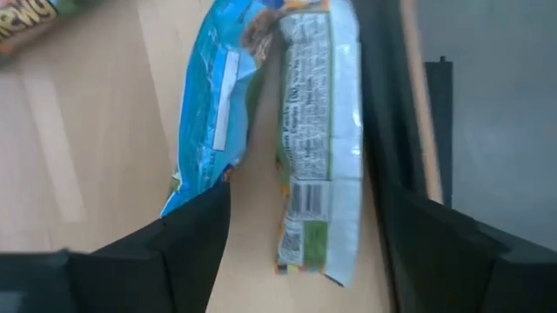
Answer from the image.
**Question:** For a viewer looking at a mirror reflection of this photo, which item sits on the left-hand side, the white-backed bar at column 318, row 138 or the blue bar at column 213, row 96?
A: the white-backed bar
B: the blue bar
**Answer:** A

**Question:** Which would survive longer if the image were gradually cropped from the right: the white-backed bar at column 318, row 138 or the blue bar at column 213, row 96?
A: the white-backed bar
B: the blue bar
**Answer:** B

